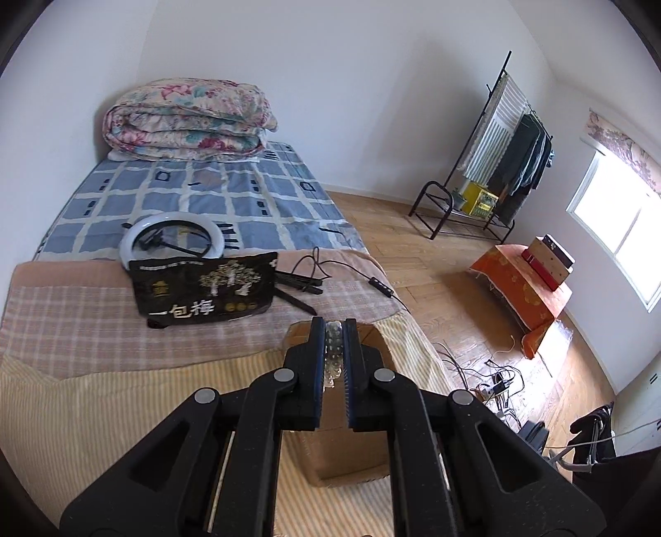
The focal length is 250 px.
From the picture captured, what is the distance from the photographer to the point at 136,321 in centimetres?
33.5

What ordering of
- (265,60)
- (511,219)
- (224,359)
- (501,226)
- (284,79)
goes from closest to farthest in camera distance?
(224,359) < (265,60) < (284,79) < (511,219) < (501,226)

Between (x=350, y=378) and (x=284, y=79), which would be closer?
(x=350, y=378)

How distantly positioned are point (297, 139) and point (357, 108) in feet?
1.47

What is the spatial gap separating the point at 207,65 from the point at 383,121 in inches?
47.71

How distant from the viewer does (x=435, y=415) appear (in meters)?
0.06

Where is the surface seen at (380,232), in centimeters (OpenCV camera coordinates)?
(31.5, -18.1, 162.7)

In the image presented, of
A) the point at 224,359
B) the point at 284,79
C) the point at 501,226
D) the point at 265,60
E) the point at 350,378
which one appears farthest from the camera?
the point at 501,226

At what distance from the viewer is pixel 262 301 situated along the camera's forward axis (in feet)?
1.38

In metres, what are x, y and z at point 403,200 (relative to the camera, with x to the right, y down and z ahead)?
(0.648, -0.543, 2.211)

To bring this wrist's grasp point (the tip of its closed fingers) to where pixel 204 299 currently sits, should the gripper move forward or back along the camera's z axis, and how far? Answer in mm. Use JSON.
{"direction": "forward", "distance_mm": 233}

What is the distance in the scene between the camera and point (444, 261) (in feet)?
5.43

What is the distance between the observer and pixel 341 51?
113.3 centimetres

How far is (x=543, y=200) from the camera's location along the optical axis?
2065 millimetres

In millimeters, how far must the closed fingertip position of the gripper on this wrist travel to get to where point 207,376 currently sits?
305

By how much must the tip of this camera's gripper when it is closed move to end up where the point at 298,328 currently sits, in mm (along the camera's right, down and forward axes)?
(-55, 75, 270)

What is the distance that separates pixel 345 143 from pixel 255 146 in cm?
84.3

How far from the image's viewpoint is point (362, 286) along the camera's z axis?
621 millimetres

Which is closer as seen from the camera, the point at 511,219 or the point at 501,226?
the point at 511,219

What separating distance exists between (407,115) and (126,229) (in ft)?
6.03

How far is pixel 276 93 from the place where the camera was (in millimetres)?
1209

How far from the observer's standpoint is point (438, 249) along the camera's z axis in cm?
176.9

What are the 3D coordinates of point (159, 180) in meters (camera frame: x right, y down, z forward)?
(-0.585, -0.271, 0.689)

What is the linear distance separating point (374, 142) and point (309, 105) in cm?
57.8

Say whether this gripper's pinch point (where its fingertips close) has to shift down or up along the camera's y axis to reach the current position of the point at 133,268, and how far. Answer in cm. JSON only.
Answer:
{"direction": "up", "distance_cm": 2.4}

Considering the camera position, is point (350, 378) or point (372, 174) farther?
point (372, 174)

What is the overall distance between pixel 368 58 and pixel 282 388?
1.75 meters
